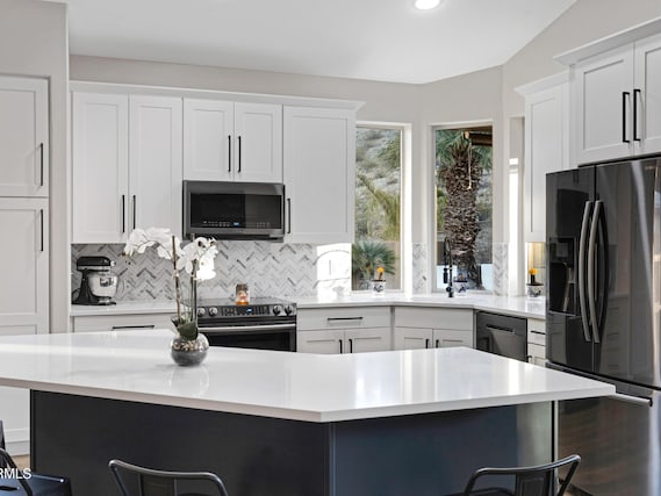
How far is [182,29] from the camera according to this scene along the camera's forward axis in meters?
4.69

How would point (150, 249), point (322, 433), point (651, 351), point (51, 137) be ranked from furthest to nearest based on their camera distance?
point (150, 249) > point (51, 137) > point (651, 351) > point (322, 433)

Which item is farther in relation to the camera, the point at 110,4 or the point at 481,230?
the point at 481,230

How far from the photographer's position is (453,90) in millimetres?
5703

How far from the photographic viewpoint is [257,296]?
5.33 metres

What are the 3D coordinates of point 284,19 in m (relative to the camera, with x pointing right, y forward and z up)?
(-0.32, 4.72, 1.57)

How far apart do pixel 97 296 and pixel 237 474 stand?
2.79m

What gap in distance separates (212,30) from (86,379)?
3.18 m

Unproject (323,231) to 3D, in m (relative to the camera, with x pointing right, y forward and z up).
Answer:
(-0.05, 5.18, 0.12)

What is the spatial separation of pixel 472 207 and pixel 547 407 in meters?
3.52

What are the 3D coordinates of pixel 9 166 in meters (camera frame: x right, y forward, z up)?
(-1.95, 4.18, 0.50)

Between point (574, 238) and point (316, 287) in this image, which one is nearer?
point (574, 238)

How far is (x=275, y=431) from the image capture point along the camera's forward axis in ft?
7.03

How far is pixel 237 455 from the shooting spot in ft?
7.21

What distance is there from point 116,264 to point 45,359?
2.48 metres

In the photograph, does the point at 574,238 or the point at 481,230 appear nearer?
the point at 574,238

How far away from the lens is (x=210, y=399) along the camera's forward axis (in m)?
1.98

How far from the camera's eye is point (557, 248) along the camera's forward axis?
12.0ft

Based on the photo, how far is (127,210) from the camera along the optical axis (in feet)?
15.3

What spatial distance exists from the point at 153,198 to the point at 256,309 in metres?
1.05

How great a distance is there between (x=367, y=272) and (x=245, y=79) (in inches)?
72.9

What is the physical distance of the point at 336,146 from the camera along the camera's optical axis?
522 centimetres

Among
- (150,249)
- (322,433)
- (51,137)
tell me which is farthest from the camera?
(150,249)
